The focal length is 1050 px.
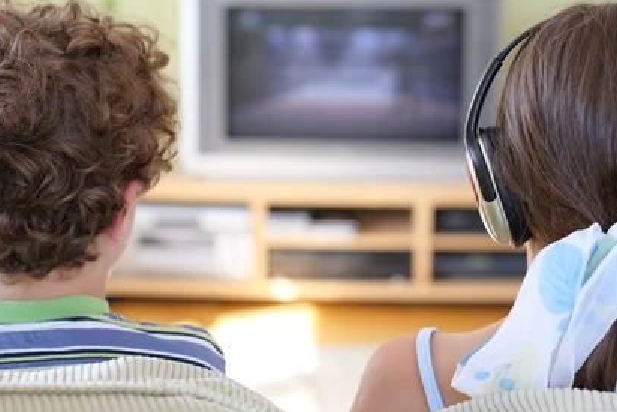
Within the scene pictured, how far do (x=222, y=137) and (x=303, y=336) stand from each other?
2.63 feet

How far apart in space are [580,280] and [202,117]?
2.86 metres

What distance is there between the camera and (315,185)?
353 centimetres

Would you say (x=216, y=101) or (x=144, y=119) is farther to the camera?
(x=216, y=101)

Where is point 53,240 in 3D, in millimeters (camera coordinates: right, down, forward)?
(-256, 34, 1059)

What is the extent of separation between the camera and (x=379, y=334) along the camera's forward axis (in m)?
3.30

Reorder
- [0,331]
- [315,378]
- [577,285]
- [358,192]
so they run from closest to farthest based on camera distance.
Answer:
[577,285] < [0,331] < [315,378] < [358,192]

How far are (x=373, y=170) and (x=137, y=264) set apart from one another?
34.1 inches

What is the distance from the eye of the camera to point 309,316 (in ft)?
11.3

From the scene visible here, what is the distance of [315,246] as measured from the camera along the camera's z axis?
139 inches

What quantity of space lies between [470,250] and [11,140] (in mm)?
2710

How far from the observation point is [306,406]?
8.67 ft

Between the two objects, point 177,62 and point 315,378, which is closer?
point 315,378

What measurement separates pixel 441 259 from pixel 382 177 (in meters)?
0.34

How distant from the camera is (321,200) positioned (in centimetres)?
351

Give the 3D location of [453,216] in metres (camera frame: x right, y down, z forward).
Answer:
(0.49, 0.04, 3.56)

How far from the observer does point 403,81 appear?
11.8ft

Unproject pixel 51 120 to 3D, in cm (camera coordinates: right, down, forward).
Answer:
(-25, -8, 101)

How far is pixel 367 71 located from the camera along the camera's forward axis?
357cm

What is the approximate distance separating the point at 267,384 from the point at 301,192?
881 mm

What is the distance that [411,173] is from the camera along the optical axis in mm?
3596

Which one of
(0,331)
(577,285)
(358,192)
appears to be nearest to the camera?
(577,285)

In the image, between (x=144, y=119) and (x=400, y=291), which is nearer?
(x=144, y=119)
